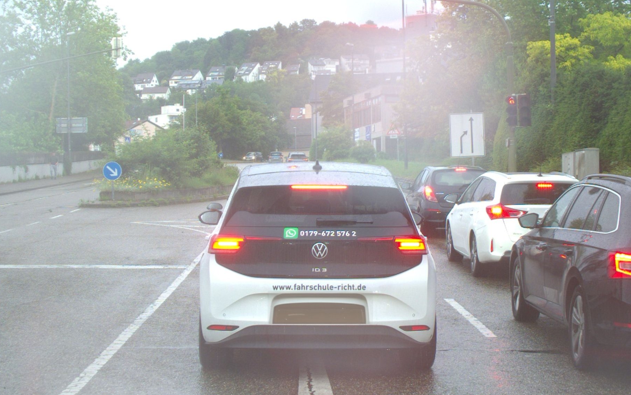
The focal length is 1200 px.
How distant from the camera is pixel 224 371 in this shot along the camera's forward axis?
8358 millimetres

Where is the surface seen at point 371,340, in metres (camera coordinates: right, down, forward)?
(0.39, 1.00, 8.40)

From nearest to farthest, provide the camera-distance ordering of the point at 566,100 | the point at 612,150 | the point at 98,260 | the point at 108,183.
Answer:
the point at 98,260, the point at 612,150, the point at 566,100, the point at 108,183

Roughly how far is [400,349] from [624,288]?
1.57 meters

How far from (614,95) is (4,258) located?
17.8m

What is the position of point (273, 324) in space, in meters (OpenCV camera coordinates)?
(-0.29, 0.87, 8.29)

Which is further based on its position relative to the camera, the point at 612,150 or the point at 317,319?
the point at 612,150

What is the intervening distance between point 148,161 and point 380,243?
1294 inches

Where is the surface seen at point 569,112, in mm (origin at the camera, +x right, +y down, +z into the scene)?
(7199, -2405, 33949)

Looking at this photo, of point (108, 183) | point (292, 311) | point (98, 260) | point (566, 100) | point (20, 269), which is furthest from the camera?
point (108, 183)

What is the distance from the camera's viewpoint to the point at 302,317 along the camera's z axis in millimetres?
8350

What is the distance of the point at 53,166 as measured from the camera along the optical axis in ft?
247

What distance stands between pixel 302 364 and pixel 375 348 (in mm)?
539

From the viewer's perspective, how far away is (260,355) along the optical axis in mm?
8312

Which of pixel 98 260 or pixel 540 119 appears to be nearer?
pixel 98 260

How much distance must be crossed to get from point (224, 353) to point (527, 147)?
93.9 ft

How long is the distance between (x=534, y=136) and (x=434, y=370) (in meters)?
28.2

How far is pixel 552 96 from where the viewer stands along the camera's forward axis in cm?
3544

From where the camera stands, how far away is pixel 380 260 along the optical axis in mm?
8352

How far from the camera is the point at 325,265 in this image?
828 cm

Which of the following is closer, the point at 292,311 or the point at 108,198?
the point at 292,311

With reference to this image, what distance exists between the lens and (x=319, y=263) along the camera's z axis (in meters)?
8.35

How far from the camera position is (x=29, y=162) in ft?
225
